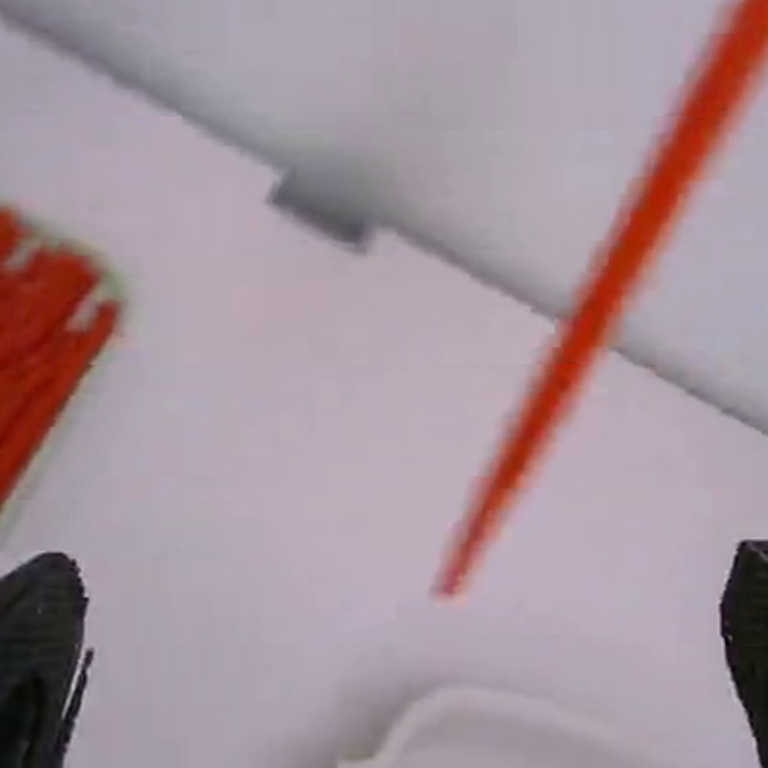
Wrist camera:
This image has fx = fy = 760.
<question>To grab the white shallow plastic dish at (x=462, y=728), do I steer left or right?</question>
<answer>right</answer>
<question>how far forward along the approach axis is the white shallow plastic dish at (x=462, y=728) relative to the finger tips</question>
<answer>13.7 centimeters</answer>
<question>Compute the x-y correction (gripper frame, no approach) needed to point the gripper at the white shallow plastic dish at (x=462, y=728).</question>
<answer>2.4 centimeters right, 22.0 centimeters down</answer>
